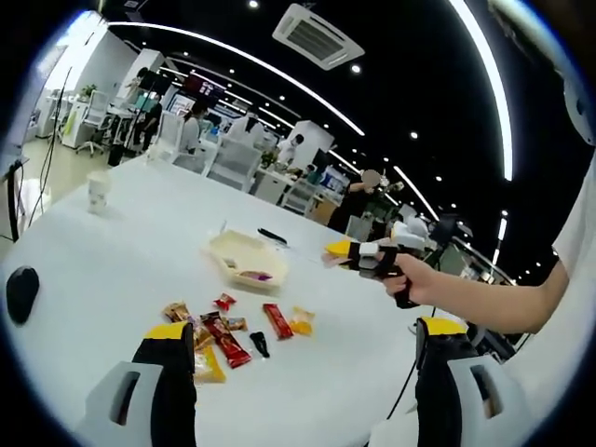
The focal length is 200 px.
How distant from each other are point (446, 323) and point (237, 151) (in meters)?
1.935

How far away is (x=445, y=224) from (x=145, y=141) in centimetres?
493.0

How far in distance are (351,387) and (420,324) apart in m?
0.291

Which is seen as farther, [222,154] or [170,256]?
[222,154]

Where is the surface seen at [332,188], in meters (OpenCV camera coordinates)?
(0.845, -1.133, 5.225)

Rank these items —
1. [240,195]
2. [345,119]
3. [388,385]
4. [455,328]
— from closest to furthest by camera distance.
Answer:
1. [455,328]
2. [388,385]
3. [240,195]
4. [345,119]

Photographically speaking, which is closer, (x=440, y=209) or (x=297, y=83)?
(x=297, y=83)

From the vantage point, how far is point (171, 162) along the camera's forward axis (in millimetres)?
1585

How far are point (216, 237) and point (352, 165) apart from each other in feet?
17.833

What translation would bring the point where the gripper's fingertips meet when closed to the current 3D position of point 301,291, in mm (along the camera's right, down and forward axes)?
(1, 110, 376)

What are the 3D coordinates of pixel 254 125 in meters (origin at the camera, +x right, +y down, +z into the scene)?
(-0.569, -1.274, 2.105)

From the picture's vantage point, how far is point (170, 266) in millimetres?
316

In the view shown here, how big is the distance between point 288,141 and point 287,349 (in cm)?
437.1

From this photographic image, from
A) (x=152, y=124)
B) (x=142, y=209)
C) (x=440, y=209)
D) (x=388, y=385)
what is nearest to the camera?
(x=388, y=385)

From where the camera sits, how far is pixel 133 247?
28.4 cm

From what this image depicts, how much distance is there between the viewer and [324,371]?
28.6cm

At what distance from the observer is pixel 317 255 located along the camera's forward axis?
80.2 cm

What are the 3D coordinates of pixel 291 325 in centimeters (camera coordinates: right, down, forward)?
(-1.9, 18.9, 36.0)

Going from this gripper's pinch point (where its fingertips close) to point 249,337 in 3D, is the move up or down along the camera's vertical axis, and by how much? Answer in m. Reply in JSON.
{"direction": "down", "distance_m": 0.126}

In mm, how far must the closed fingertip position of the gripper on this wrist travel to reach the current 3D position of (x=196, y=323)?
197

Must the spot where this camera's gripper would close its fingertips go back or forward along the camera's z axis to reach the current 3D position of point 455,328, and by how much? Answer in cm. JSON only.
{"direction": "back", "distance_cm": 5.2}

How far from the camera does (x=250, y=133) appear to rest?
6.931 ft

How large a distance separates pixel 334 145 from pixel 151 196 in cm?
565.8

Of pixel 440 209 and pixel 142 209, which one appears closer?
pixel 142 209

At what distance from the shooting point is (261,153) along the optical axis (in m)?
1.748

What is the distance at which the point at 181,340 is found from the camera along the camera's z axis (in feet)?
0.239

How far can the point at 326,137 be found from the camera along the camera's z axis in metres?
5.274
